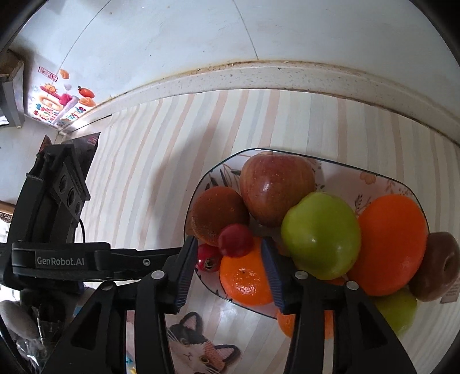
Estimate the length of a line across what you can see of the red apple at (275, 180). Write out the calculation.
Actual size: about 6.0 cm
Edge pixels: (247, 209), (299, 156)
Size in the image = sqrt((299 - 247)^2 + (209 - 156)^2) = 74 px
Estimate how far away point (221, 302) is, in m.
0.19
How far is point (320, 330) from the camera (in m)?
0.04
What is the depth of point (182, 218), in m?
0.23
